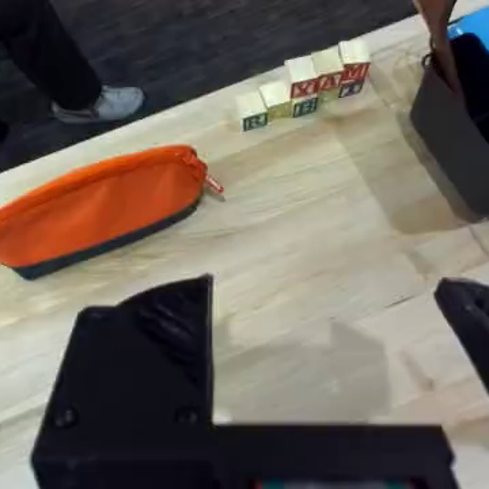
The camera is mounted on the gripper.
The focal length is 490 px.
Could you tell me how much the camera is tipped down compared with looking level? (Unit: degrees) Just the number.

71

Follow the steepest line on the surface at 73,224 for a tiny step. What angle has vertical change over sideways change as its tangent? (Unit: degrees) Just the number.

53

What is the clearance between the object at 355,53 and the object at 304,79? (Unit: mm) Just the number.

29

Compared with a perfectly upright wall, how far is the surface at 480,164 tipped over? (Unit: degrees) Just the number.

6

